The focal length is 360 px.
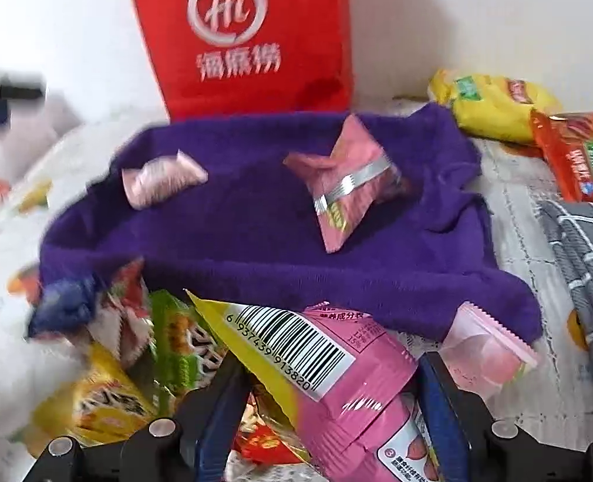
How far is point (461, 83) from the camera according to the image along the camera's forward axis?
0.34 m

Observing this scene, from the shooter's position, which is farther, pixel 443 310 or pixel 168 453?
pixel 443 310

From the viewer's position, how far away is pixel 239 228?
28.6 cm

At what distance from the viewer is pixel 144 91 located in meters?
0.53

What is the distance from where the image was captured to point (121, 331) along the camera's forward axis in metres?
0.20

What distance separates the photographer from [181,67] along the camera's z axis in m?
0.37

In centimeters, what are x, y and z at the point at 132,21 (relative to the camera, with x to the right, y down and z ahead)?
(-25.4, -33.2, 43.4)

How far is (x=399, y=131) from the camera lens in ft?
1.08

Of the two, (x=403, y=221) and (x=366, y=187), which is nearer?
(x=366, y=187)

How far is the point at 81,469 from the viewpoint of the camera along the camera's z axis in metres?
0.06

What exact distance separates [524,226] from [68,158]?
591 millimetres

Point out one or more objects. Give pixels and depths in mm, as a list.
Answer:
- pink packet [362, 407]: 93 mm

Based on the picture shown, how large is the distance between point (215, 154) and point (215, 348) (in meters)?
0.25

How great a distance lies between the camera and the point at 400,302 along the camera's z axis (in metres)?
0.19

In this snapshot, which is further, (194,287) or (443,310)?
(194,287)

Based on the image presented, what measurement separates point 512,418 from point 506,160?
268 millimetres

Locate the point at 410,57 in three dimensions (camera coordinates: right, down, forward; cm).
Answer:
(14.4, -24.6, 41.9)

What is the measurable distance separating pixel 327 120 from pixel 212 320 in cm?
27.5
